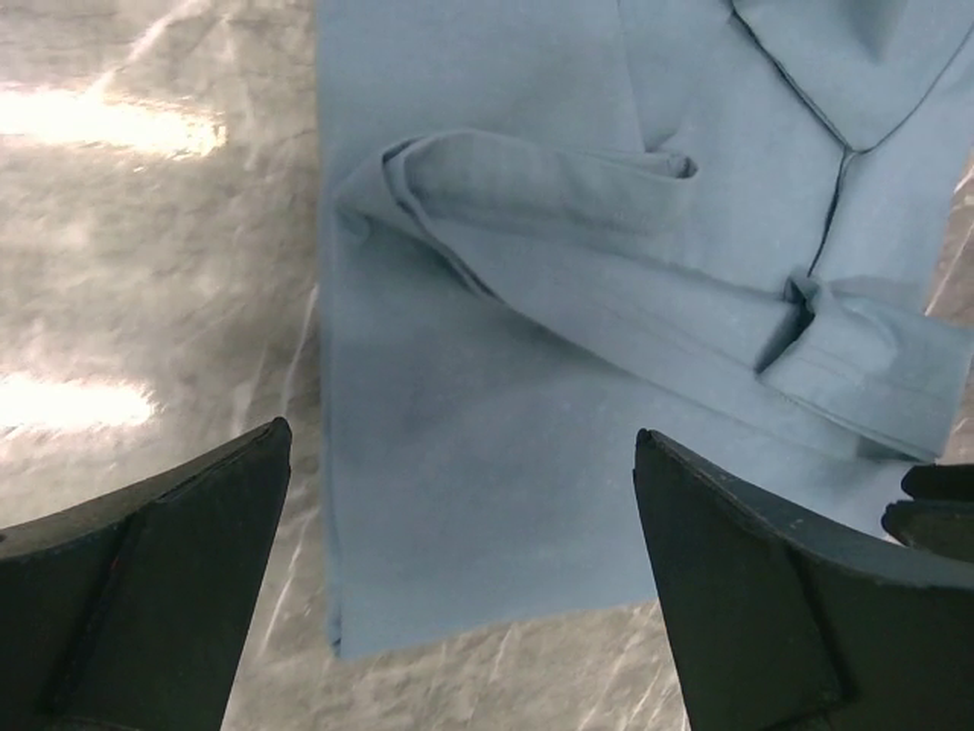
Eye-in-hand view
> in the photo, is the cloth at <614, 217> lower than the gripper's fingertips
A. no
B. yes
A
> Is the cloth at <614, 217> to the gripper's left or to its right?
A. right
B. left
A
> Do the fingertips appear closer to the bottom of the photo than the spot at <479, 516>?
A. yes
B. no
B
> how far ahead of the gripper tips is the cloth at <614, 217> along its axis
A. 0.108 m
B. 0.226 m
A
